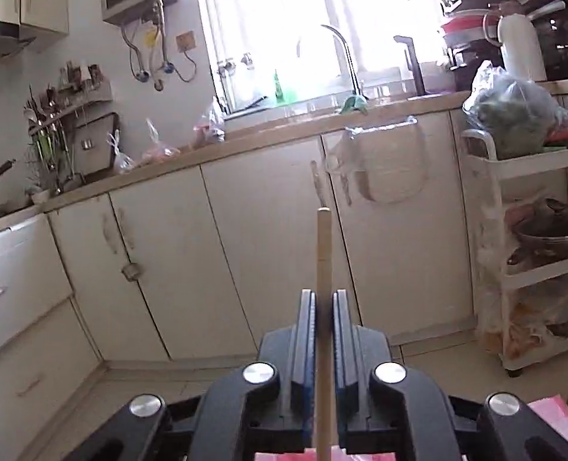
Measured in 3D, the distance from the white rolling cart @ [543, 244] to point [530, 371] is 36.2cm.
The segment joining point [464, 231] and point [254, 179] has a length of 67.4cm.
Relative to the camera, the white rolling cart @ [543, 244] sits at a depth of 66.7cm.
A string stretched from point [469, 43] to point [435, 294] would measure 87.2cm.
